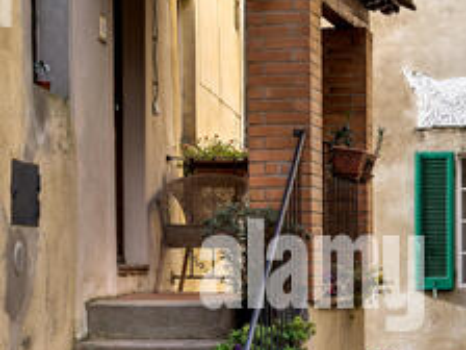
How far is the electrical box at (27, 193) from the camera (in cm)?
693.8
